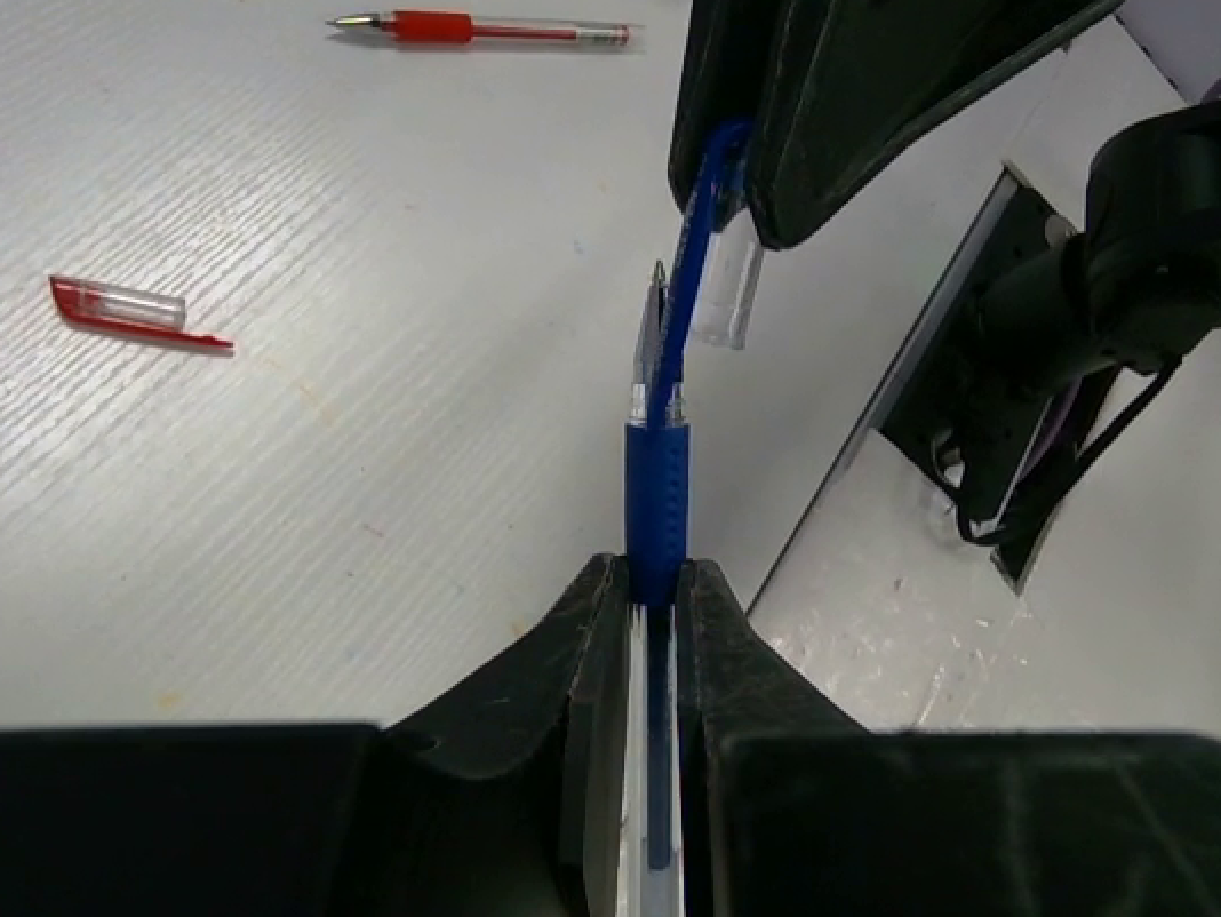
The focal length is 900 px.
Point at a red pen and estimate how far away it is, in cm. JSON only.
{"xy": [412, 28], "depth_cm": 33.7}
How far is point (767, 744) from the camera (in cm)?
3.4
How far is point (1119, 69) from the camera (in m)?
0.583
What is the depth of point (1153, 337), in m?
0.360
